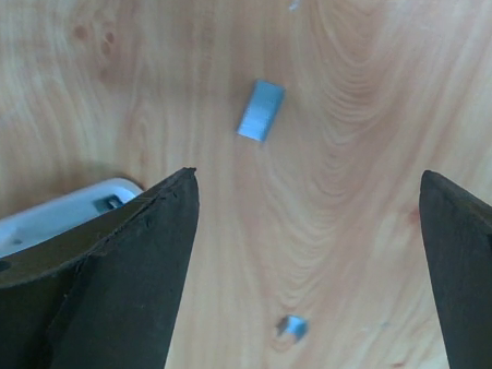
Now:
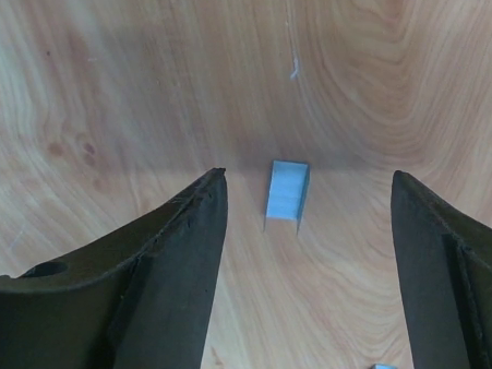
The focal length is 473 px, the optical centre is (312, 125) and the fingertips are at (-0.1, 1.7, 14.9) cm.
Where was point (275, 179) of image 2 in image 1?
[255, 97]
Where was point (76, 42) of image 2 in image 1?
out of view
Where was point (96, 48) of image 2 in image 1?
out of view
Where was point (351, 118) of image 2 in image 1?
[325, 53]
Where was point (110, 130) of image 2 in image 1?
[134, 25]
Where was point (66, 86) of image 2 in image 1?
out of view
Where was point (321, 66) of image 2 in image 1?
[314, 4]
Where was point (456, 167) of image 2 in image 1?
[393, 114]
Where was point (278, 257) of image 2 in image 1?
[235, 178]
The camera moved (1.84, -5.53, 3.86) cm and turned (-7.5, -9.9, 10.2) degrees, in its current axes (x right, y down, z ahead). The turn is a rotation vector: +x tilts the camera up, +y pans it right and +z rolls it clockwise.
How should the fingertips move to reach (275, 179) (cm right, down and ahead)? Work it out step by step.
In image 1: (255, 97)
Lens distortion: small
With the camera's turn undone = (255, 97) rotated by (7.5, 9.9, -10.2) degrees = (327, 38)
Disparity in y = 38 − 179 = -141 px
Pixels from centre = 38 − 125 = -87 px
Depth = (focal length × move down − pixels from centre × move ahead) ÷ disparity = (473 × (-5.53) − (-87) × 3.86) ÷ (-141) = (-2615.69 − (-335.82)) ÷ (-141) = -2279.87 ÷ (-141) = 16.2 cm
Right of the camera = (x − centre x) × depth ÷ focal length = (275 − 312) × 16.2 ÷ 473 = -1.3 cm
Down from the camera = (y − centre y) × depth ÷ focal length = (179 − 125) × 16.2 ÷ 473 = 1.8 cm
Offset = (right, down, depth) − fingertips = (-1.3, 1.8, 16.2) − (-0.1, 1.7, 14.9) = (-1.2, 0.1, 1.3) cm
Is that point where the fingertips would close? maybe
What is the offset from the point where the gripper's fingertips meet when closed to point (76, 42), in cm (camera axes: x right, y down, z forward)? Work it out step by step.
In image 1: out of view, so can't triangulate
Depth ≈ 13.0 cm
Right of the camera = (x − centre x) × depth ÷ focal length = (76 − 312) × 13.0 ÷ 473 = -6.5 cm
Down from the camera = (y − centre y) × depth ÷ focal length = (42 − 125) × 13.0 ÷ 473 = -2.3 cm
Offset = (right, down, depth) − fingertips = (-6.5, -2.3, 13.0) − (-0.1, 1.7, 14.9) = (-6.4, -4.0, -1.9) cm
Is that point where the fingertips would close? no
